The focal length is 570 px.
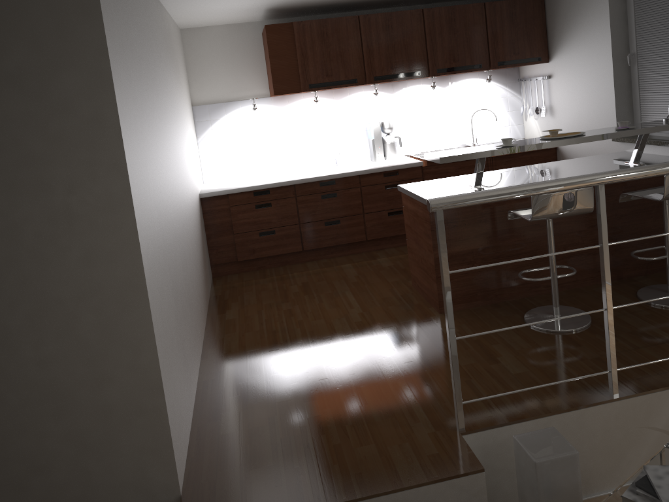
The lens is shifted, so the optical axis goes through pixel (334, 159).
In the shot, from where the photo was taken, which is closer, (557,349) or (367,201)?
(557,349)

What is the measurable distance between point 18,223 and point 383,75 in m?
3.74

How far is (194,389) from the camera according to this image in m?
3.12

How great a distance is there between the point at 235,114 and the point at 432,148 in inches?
83.2

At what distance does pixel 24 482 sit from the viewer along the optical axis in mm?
2219

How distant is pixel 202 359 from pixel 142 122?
169cm

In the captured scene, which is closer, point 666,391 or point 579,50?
point 666,391

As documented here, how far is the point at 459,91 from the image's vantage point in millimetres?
6133

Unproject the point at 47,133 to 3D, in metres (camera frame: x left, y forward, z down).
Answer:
(1.06, 2.12, -0.10)

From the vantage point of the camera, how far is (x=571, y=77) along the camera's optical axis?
17.3 feet

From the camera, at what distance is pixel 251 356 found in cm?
353

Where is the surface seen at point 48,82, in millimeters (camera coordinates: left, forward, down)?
(1049, 2101, -282)

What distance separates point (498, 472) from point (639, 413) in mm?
728

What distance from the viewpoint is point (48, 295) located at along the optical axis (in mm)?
2169

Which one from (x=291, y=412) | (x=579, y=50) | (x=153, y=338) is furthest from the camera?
(x=579, y=50)

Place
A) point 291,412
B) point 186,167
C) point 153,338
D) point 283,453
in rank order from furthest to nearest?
point 186,167
point 291,412
point 283,453
point 153,338

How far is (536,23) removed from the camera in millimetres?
5540

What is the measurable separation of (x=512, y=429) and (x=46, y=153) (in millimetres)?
2274

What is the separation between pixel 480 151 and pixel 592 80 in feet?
6.63

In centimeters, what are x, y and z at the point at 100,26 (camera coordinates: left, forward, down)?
(86, 211, -49)

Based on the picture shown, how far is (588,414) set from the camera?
2614 mm

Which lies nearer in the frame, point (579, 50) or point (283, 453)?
point (283, 453)

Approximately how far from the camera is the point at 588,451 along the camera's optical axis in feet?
8.64
